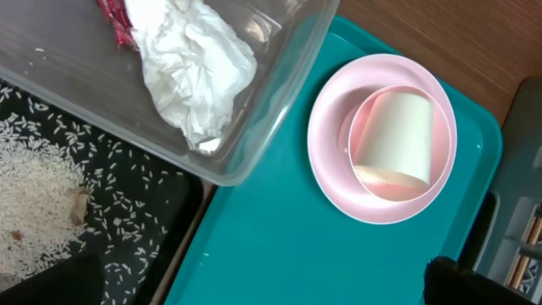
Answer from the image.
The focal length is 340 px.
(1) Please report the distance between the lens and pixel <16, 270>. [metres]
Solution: roughly 0.299 metres
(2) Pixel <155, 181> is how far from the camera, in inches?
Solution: roughly 12.8 inches
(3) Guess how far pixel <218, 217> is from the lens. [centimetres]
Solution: roughly 34.6 centimetres
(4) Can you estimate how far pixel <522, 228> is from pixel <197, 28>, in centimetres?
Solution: roughly 40.1 centimetres
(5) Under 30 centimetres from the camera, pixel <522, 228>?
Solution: no
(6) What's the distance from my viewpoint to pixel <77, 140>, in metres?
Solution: roughly 0.306 metres
